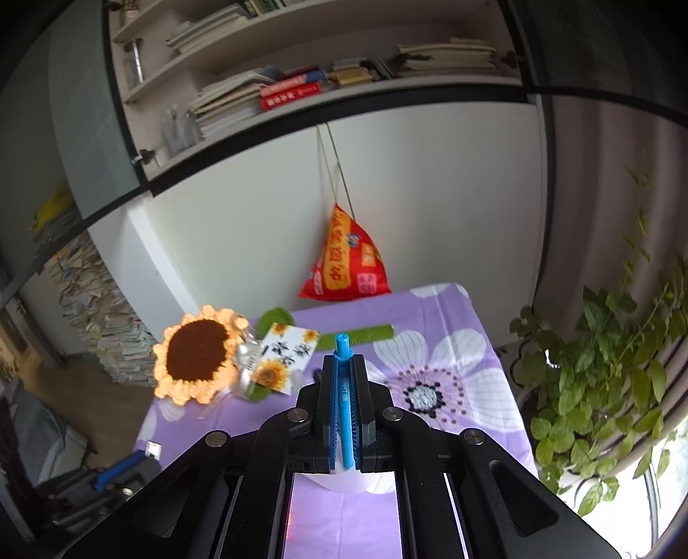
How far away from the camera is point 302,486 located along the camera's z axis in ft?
0.778

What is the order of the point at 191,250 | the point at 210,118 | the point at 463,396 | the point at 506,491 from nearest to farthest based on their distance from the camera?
1. the point at 506,491
2. the point at 463,396
3. the point at 210,118
4. the point at 191,250

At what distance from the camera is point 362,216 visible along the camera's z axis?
59.0 cm

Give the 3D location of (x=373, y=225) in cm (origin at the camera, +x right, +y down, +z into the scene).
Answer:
(7.4, -16.0, 60.1)

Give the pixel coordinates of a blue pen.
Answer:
(344, 400)

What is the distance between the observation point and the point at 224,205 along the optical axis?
57.0 cm

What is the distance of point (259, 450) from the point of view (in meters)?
0.062

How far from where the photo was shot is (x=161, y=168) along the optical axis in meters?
0.518

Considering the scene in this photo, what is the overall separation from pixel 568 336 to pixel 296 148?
92.1 cm

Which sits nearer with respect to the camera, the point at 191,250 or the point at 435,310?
the point at 435,310

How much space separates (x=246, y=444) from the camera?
6.7cm

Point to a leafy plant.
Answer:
[602, 387]

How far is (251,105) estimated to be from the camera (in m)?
0.477

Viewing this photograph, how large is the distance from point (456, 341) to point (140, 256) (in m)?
0.773

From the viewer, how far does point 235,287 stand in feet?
2.337

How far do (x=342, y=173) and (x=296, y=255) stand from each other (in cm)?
23.2

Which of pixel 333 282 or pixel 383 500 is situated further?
pixel 333 282

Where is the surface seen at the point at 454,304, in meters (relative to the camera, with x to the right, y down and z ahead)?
(0.184, 0.017, 0.403)

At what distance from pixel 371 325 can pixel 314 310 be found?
11.8 cm
